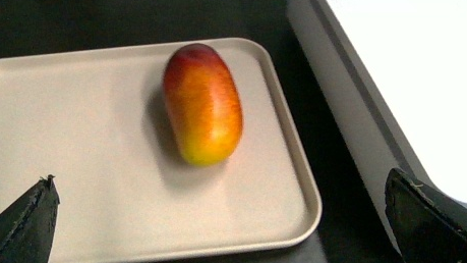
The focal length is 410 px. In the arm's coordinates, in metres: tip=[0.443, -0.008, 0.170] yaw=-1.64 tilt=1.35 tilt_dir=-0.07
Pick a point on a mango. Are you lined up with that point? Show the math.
Mango: pixel (202, 103)
Spot straight below the gripper: below the image
Error right in the image ~ 0.003 m
Error up in the image ~ 0.164 m
Image right, in the arm's axes = (cos(yaw), sin(yaw)) = (cos(-1.64), sin(-1.64)) = (-0.069, -0.998)
Image up, in the arm's axes = (-sin(yaw), cos(yaw)) = (0.998, -0.069)
Move = error right * image right + error up * image up = 0.003 * (-0.069, -0.998) + 0.164 * (0.998, -0.069) = (0.163, -0.014) m
Goal = tip + move = (0.443, -0.008) + (0.163, -0.014) = (0.606, -0.022) m
Distance to move = sqrt(0.163**2 + (-0.014)**2) = 0.164 m
Lined up (within 0.02 m)? 0.164 >= 0.02, so no
